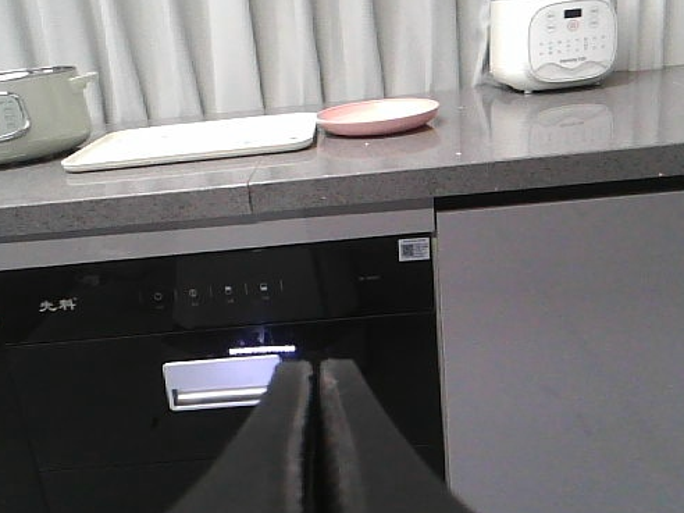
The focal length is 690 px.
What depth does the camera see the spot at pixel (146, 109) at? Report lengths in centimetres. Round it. 147 centimetres
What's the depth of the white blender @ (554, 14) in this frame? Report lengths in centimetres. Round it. 118 centimetres
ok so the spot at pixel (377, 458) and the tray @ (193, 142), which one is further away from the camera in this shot the tray @ (193, 142)
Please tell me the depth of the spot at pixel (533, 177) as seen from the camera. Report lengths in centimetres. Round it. 84 centimetres
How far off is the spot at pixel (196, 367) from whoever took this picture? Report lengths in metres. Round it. 0.92 metres
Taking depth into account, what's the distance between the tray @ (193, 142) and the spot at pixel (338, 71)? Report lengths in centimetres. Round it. 43 centimetres
